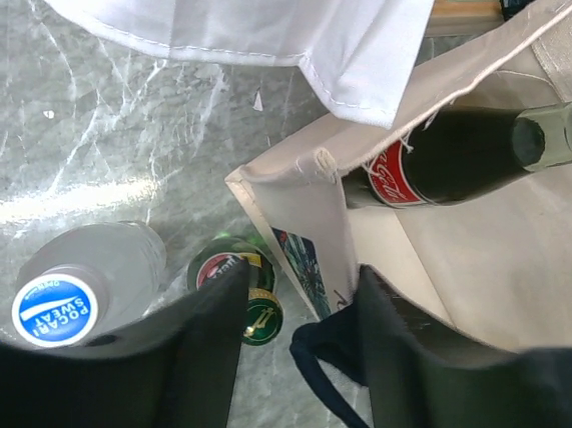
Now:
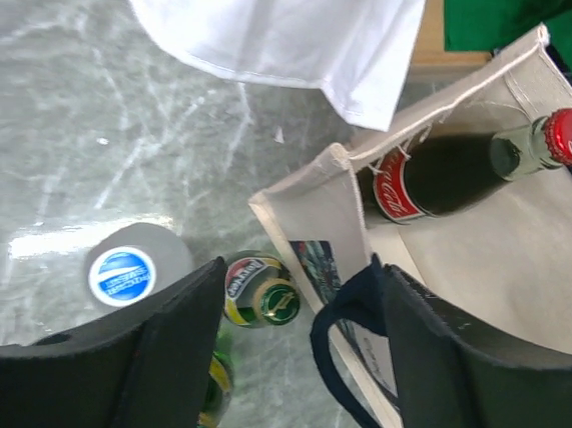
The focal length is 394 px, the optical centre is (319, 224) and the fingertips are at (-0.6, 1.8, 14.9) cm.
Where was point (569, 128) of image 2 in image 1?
out of view
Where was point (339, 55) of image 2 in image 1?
[322, 20]
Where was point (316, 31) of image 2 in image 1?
out of view
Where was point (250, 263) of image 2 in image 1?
[227, 260]
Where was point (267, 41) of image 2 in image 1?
[214, 1]
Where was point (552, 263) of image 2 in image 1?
[565, 251]
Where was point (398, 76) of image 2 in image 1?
[408, 53]
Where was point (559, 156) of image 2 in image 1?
out of view
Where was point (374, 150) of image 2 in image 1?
[368, 154]
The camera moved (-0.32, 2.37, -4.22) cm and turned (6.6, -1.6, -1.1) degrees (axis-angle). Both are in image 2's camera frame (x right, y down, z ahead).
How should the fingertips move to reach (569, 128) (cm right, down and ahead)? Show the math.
Same point in image 1: out of view, so can't triangulate
Depth ≈ 18.5 cm
Right of the camera ≈ 11.9 cm
Down from the camera ≈ -4.6 cm
Offset = (right, down, depth) - fingertips = (11.9, -4.6, 18.5) - (-0.6, 1.8, 14.9) = (12.5, -6.4, 3.6) cm
If I closed now, would that point be between the fingertips? no
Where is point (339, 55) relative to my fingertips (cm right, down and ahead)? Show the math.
Same point in image 1: (322, 20)
Lens distortion: small
Corrected for the turn = (322, 20) rotated by (-6.6, 1.6, 1.1) degrees = (336, 75)
Disparity in y = 75 - 55 = 20 px
Pixels from centre = 75 - 224 = -149 px
Depth = (focal length * move down - pixels from centre * move ahead) / disparity = (394 * 2.37 - (-149) * (-4.22)) / 20 = (933.78 - 628.78) / 20 = 305 / 20 = 15.2 cm
Right of the camera = (x - centre x) * depth / focal length = (339 - 319) * 15.2 / 394 = 0.8 cm
Down from the camera = (y - centre y) * depth / focal length = (55 - 224) * 15.2 / 394 = -6.5 cm
Offset = (right, down, depth) - fingertips = (0.8, -6.5, 15.2) - (-0.6, 1.8, 14.9) = (1.4, -8.3, 0.3) cm
If I closed now, would that point be between the fingertips? no
